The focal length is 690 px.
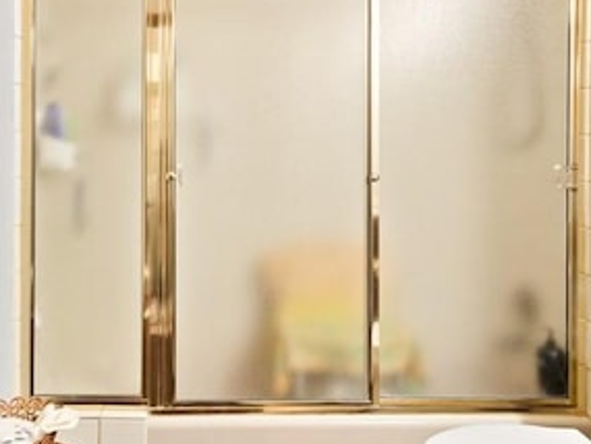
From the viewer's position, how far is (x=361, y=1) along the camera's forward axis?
2293 millimetres

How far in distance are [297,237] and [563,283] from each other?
908 mm

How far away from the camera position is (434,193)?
2394mm

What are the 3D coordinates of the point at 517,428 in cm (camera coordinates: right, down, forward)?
(57, 53, 196)

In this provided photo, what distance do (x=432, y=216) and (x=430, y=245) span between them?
10cm

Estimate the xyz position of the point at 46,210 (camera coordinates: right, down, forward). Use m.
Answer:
(-0.82, -0.04, 2.19)

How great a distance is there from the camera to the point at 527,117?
239 centimetres

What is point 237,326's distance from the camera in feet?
7.66

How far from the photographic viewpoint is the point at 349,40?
2.30m

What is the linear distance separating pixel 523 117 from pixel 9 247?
1.74 meters

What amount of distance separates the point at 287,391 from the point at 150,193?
0.80 m

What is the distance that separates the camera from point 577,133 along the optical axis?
239 cm

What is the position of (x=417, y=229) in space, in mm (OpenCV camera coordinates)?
(402, 16, 2396)

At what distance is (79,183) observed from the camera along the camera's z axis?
220 cm

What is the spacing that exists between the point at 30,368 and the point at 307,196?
1.08 meters

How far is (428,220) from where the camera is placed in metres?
2.40

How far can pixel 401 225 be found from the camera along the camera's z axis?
2.38 metres

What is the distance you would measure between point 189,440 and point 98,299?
0.54 metres

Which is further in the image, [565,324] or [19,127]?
[565,324]
